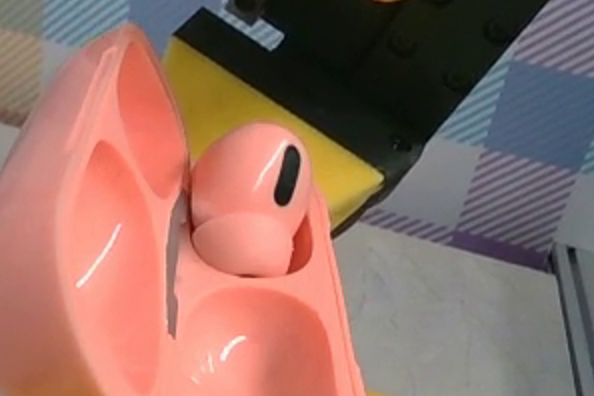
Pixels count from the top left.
Suppose a cable pulls the lid and the seated earbud located at (251, 183) toward the lens at the same speed. Does the lid arrive first?

yes

Would turning the camera left reduce the error in centring the lid?

yes

Counting objects from the left edge of the photo, would the lid be counted before the seated earbud located at (251, 183)?

yes

Would the part of the salmon-orange charging case located at (73, 333) be in the half of this photo touching the neighbouring image if the neighbour went on the right?

no

Rebuilding this photo as paper cutout layers, should the seated earbud located at (251, 183) be placed behind the lid?

yes

To push the salmon-orange charging case located at (73, 333) off the farther of the photo's left and right edges, which side of it do I poke, right or left?

left

